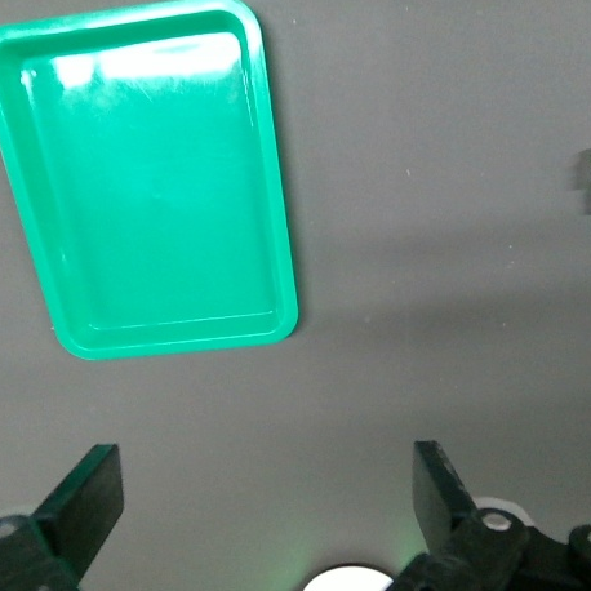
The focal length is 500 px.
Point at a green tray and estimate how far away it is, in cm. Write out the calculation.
Pixel: (132, 112)
Opposite edges: (113, 10), (162, 353)
Apparent size = sqrt((162 - 113)**2 + (353 - 10)**2) = 346 px
Actual size ~ 33.2 cm
Distance from the camera = focal length * actual size / apparent size = 500 * 33.2 / 346 = 48.0 cm
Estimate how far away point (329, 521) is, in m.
0.64
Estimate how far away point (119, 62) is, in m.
0.48
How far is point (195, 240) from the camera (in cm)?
52.7
